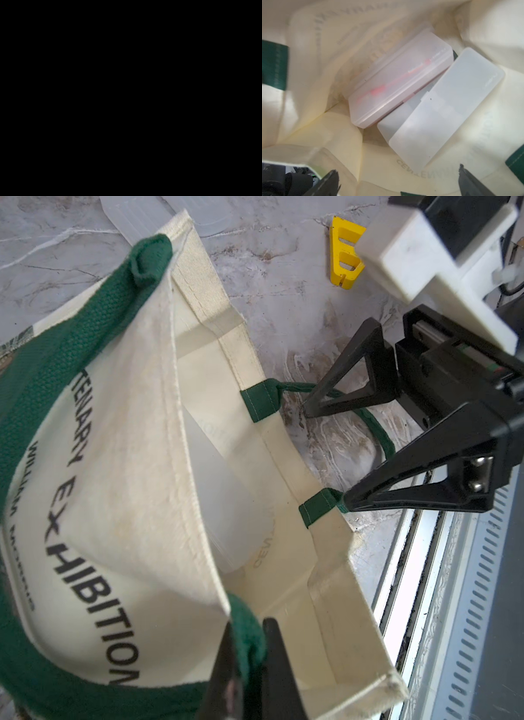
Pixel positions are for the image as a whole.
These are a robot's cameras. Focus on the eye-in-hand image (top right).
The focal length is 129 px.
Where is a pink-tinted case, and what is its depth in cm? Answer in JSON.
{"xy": [401, 77], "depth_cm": 21.7}
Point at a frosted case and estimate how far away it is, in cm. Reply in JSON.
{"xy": [442, 108], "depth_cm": 20.3}
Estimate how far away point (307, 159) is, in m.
0.12
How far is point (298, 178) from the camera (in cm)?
28.6
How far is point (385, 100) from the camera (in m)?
0.22
